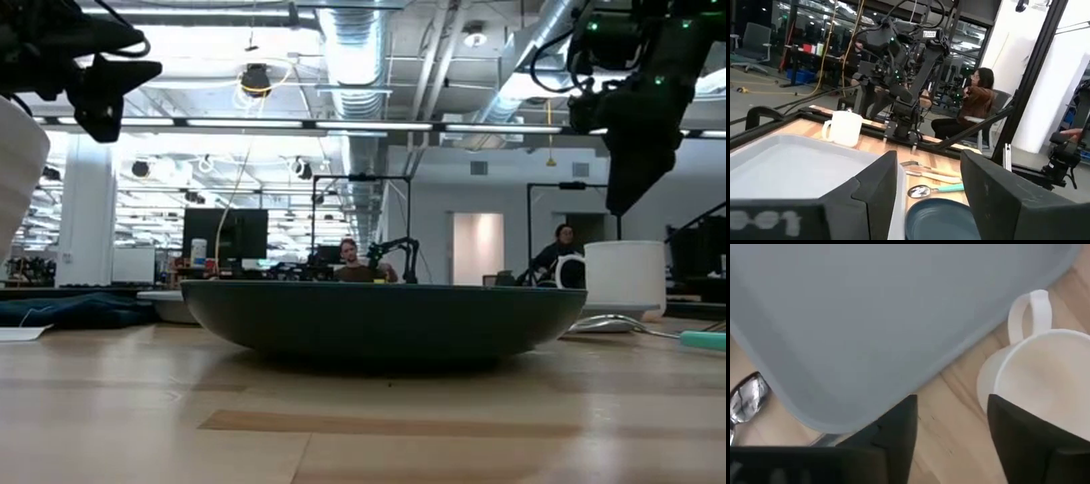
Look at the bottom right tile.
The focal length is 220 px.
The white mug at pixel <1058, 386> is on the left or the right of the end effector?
Looks like right.
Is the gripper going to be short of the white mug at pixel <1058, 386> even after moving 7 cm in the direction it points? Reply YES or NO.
YES
